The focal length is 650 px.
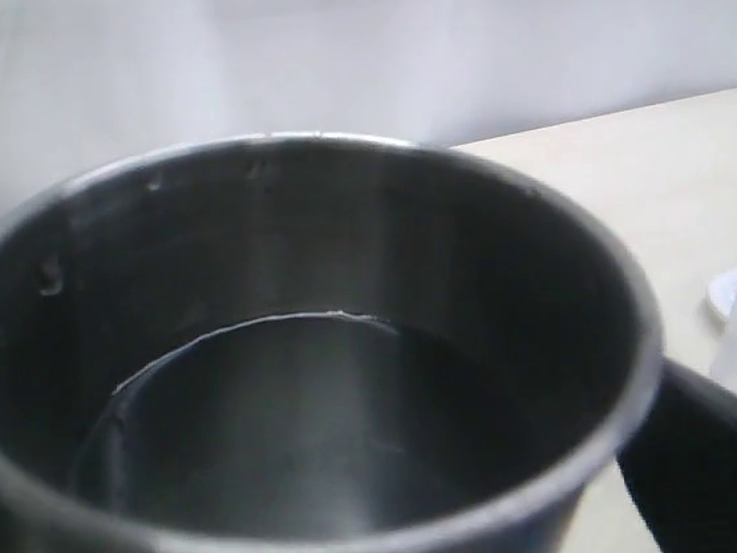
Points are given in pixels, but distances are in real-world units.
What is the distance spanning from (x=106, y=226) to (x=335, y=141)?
4.4 centimetres

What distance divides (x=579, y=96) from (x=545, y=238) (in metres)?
0.52

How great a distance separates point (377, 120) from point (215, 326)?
0.36 m

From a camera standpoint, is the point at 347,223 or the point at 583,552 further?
the point at 583,552

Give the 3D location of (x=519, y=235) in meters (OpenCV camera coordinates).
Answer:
(0.026, -0.007, 0.114)

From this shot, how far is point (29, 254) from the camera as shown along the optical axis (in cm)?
9.7

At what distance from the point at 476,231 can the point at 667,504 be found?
55 mm

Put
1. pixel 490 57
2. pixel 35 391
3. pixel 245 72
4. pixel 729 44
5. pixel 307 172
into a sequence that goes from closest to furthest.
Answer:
pixel 35 391
pixel 307 172
pixel 245 72
pixel 490 57
pixel 729 44

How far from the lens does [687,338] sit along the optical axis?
1.031 ft

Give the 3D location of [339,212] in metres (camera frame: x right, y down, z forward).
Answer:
(-0.006, -0.013, 0.131)

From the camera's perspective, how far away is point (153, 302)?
0.12 m

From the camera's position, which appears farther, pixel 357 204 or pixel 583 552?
pixel 583 552

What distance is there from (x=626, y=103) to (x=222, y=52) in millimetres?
391

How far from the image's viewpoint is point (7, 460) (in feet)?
0.31

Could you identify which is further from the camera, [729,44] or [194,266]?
[729,44]

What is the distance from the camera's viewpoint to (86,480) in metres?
0.12

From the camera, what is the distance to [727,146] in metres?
0.53

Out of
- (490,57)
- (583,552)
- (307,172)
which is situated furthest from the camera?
(490,57)

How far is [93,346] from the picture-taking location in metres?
0.12

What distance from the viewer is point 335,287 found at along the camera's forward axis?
142 millimetres

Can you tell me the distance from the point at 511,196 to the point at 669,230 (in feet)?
1.10

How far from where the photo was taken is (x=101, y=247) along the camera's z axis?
0.364ft

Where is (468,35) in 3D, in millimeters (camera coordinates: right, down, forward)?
(74, -180, 483)
